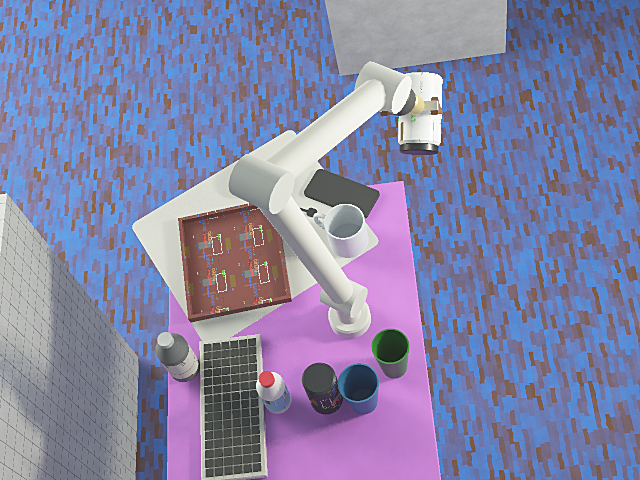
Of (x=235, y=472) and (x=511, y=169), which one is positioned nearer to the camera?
(x=235, y=472)

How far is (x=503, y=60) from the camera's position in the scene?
3354 millimetres

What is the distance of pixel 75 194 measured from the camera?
3340mm

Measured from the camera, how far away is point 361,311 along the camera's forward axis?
2.039m

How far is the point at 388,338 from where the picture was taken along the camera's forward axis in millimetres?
1958

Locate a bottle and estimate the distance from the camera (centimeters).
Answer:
(177, 356), 196.2 centimeters

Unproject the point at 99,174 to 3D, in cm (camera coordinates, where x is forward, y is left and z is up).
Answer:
(336.6, 74.9, 22.3)

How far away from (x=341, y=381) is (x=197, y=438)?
32.5cm

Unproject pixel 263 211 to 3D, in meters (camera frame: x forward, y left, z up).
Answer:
(1.486, 0.085, 0.043)

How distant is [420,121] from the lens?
6.141 feet

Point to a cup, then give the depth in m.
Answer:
(359, 387), 1.984 m

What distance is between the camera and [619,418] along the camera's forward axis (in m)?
2.718

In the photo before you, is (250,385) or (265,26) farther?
(265,26)

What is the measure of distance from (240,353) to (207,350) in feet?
0.234

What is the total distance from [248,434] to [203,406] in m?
0.115

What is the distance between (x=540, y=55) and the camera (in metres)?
3.342

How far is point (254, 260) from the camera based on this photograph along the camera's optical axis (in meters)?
2.169

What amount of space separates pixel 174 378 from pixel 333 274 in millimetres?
474

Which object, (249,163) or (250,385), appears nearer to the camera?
(249,163)
